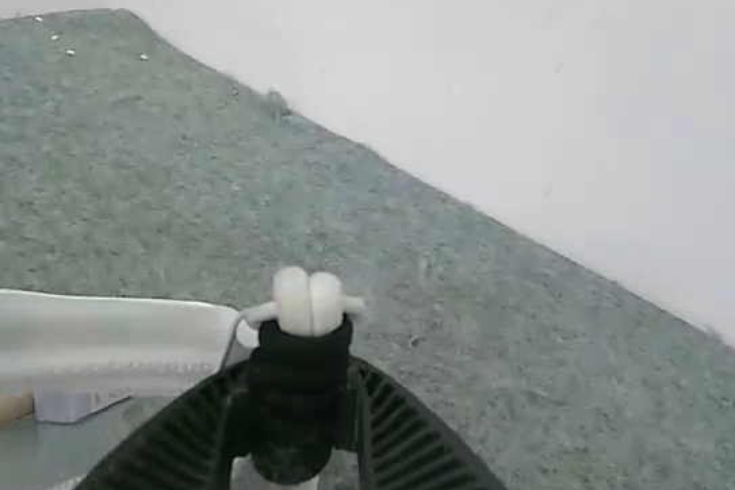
Please report the distance between the lens and the black stub @ (x=295, y=374). In millimeters, please.
=> ~114 millimeters
Could you tell me the width of the black stub @ (x=295, y=374)? In millimeters, please.
=> ~18 millimeters
